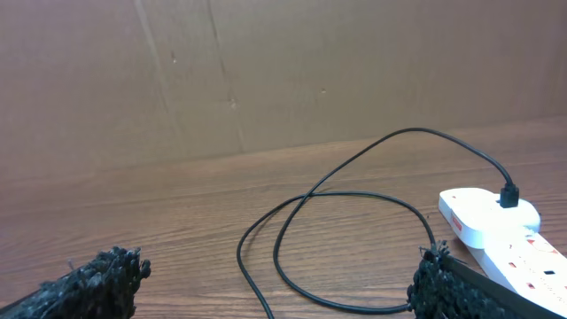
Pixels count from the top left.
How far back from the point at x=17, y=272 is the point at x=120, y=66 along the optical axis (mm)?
189 mm
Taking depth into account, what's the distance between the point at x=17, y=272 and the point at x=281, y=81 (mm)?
528 mm
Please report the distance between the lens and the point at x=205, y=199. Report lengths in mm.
501 mm
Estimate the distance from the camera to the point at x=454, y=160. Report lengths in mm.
473 mm
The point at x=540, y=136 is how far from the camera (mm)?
490 mm
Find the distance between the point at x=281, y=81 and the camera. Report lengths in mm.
586 mm
